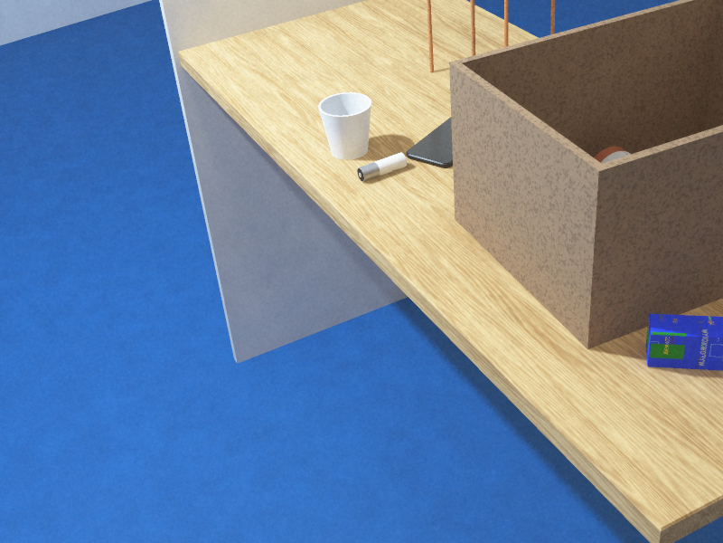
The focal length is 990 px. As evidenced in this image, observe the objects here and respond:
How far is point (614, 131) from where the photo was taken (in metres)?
1.313

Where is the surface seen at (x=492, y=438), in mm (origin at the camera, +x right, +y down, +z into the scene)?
(267, 339, 2011)

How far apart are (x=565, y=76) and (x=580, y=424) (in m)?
0.472

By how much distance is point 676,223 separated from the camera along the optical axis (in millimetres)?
1018

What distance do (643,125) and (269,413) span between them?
1103 millimetres

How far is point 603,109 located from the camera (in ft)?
4.220

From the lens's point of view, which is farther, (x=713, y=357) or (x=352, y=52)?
(x=352, y=52)

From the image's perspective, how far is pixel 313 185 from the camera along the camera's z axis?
1.396m

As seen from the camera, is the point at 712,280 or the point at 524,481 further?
the point at 524,481

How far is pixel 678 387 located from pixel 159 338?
158.6cm

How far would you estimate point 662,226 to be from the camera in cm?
101.2

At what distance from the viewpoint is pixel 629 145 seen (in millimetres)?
1338

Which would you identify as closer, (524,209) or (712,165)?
(712,165)

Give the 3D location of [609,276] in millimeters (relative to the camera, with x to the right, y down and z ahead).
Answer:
(255, 5, 1018)

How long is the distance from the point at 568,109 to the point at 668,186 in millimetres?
305

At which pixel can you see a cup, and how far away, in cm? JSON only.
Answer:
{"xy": [347, 128], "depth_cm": 140.6}

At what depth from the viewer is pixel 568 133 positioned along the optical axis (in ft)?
4.206

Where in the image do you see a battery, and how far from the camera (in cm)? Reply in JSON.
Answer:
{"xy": [381, 166], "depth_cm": 138.7}

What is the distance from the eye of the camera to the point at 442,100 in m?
1.578
